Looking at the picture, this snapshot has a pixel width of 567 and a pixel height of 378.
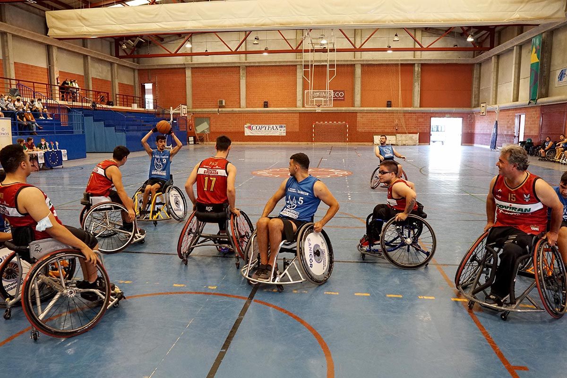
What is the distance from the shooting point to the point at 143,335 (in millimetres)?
3414

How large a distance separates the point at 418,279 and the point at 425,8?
40.4 feet

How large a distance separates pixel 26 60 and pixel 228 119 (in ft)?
51.2

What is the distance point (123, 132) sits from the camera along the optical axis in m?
26.0

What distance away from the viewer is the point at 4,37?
23.1 m

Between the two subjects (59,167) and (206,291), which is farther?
(59,167)

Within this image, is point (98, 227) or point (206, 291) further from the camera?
point (98, 227)

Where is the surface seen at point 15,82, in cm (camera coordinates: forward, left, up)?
(2356, 1520, 601)

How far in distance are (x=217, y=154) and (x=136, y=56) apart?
29351 mm

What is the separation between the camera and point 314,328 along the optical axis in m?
3.55

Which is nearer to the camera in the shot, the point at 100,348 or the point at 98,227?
the point at 100,348

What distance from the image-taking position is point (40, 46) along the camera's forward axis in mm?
26016

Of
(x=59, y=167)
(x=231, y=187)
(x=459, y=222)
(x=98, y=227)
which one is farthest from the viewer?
(x=59, y=167)

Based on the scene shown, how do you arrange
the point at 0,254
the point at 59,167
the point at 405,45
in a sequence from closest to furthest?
the point at 0,254 < the point at 59,167 < the point at 405,45

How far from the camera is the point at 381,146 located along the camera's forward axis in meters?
11.3

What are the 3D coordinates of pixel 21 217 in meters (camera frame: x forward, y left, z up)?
(3.38, 2.14, -0.23)

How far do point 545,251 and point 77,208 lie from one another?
8000 millimetres

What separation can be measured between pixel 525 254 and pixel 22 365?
4.10 metres

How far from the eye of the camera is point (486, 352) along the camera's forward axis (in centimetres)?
319

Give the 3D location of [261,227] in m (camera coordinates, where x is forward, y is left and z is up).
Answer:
(4.40, 0.23, -0.41)

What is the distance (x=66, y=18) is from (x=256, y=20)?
7.50m

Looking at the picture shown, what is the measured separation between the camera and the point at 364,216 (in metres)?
7.95

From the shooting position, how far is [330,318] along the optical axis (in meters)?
3.75
